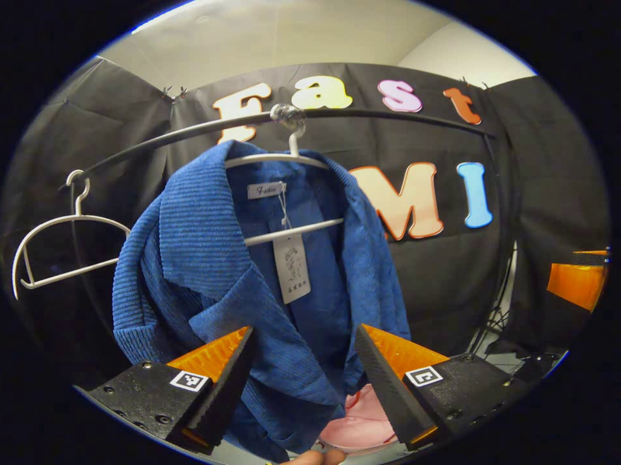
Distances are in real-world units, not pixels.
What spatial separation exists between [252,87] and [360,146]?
596 mm

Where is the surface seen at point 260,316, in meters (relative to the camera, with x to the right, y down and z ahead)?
(-0.034, 0.065, 0.128)

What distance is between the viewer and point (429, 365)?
0.067 meters

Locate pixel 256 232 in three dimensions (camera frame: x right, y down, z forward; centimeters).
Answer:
(-5.5, 0.0, 20.7)

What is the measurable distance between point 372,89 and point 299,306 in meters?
0.897

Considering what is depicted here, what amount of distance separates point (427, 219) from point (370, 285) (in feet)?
1.719

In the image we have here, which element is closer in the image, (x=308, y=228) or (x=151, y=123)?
(x=308, y=228)

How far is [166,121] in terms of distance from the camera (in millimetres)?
693

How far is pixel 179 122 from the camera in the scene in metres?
0.743

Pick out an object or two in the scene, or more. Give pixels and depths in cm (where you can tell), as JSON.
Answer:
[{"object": "dark curved rail", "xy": [374, 115], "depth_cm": 25.2}, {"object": "white paper tag", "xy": [292, 266], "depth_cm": 23.6}, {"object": "blue jacket", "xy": [251, 278], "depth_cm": 12.2}, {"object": "white hanger", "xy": [294, 148]}, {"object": "hamper", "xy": [361, 423]}]

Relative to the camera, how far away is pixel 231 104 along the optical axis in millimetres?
713

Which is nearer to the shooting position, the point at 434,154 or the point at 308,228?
the point at 308,228

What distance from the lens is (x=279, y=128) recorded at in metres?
0.707

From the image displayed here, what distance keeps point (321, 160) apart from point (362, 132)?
0.526 metres

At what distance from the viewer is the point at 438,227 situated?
0.639 metres

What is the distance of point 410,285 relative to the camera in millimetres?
671

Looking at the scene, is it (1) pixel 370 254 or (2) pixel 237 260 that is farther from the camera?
(1) pixel 370 254

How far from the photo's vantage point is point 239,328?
12.2cm
